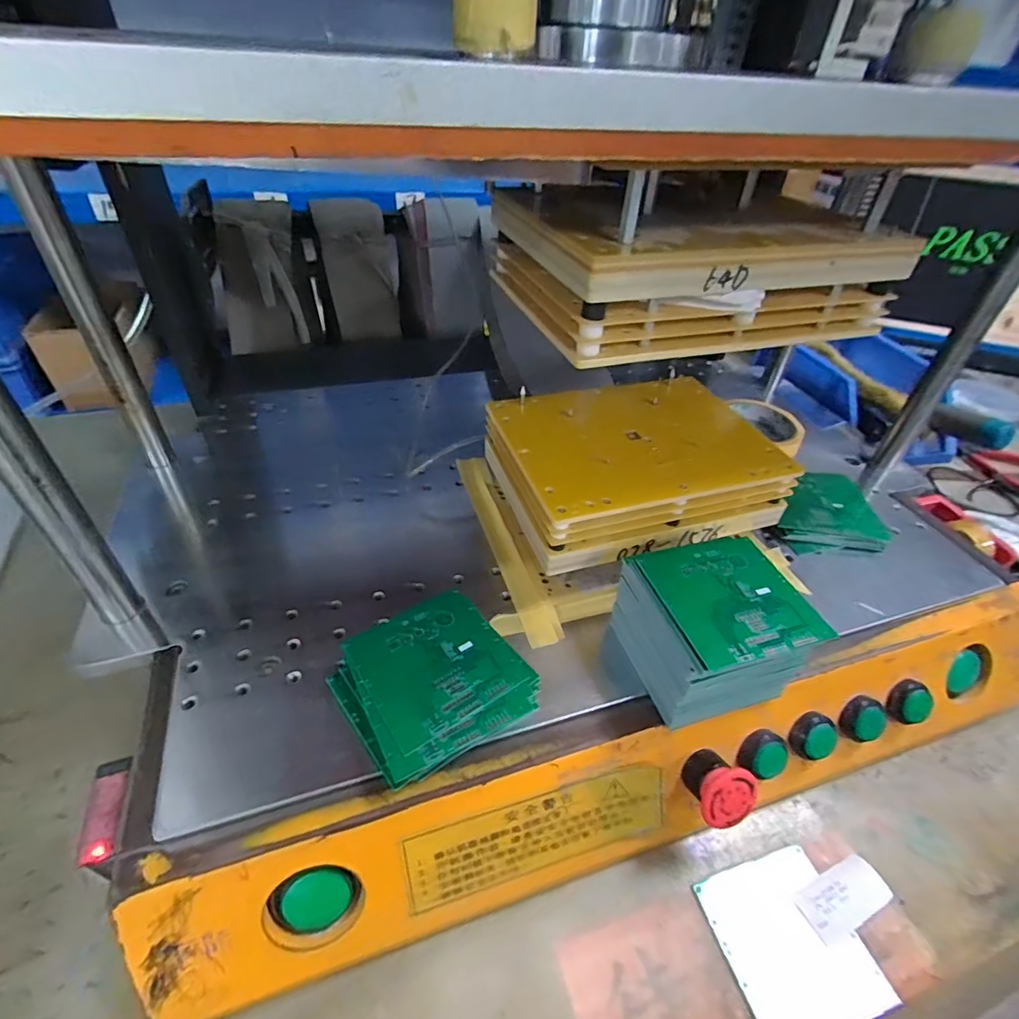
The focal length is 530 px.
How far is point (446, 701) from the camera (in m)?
0.306
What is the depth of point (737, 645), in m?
0.293
